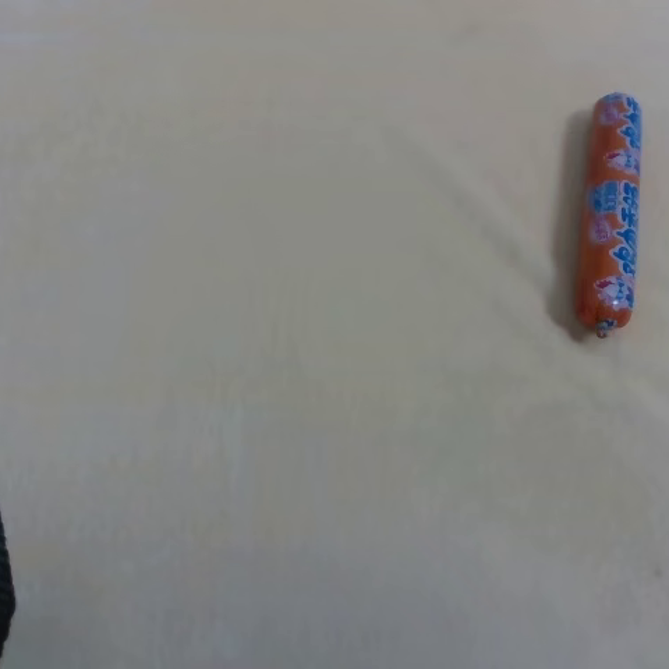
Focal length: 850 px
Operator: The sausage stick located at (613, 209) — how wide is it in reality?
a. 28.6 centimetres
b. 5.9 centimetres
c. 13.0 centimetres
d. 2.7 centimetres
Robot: d
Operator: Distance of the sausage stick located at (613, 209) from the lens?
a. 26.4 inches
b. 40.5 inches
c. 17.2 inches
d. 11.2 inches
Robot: c
